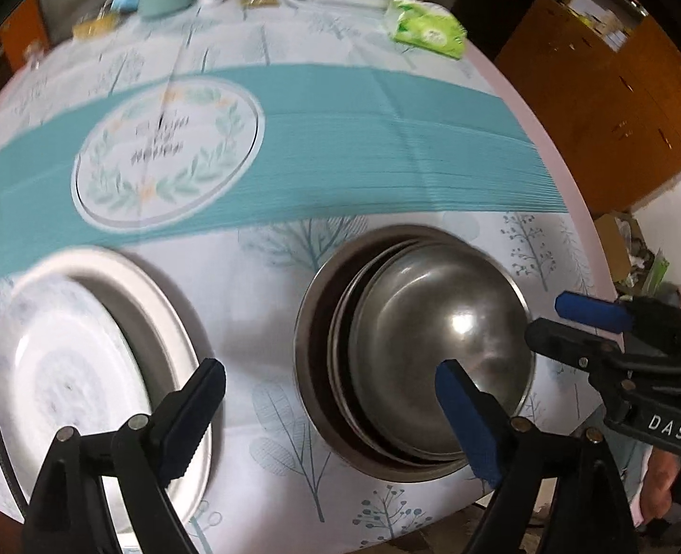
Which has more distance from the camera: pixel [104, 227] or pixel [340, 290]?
pixel [104, 227]

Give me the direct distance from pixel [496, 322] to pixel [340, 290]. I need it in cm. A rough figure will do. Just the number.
9

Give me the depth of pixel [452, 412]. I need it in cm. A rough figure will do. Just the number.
9

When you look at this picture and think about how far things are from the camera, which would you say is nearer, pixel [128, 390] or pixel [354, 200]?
pixel [128, 390]

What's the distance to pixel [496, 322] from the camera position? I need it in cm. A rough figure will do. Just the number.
15

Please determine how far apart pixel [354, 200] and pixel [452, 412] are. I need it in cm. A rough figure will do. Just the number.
18

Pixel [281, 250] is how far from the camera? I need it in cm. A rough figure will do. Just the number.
20

